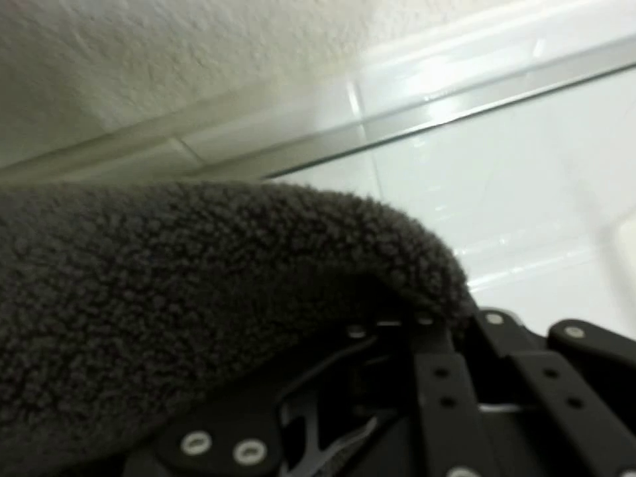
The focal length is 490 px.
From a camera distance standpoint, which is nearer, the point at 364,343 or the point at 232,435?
the point at 232,435

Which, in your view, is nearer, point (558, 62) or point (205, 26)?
point (205, 26)

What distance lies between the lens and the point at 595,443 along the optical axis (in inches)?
2.90

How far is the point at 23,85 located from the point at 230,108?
98mm

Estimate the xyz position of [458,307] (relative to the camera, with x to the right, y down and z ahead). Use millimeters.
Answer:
(38, 19, 128)

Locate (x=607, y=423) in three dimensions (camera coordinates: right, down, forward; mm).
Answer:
(48, 31, 78)

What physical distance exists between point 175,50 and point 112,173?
0.110 m

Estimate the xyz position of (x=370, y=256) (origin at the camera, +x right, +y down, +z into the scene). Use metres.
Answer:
(0.013, 0.004, 0.122)

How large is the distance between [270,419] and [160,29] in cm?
19.1

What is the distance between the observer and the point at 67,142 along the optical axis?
0.911ft

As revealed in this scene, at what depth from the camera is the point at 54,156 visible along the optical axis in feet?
0.939

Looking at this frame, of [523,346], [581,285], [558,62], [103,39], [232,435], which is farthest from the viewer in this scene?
[581,285]

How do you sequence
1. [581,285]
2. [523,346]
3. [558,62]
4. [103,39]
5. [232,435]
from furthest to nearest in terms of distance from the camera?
[581,285] → [558,62] → [103,39] → [523,346] → [232,435]

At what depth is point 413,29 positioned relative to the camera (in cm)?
25.2

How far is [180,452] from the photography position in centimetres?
8.2

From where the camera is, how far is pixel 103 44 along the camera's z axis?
22.3 cm

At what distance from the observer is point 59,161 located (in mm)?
292

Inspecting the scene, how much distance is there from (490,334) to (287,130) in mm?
219

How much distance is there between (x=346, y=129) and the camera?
0.320 meters

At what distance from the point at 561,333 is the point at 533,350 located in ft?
0.052

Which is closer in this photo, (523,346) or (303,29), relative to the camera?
(523,346)

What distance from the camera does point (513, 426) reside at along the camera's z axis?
0.089m

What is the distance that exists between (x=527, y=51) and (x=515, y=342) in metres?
0.235
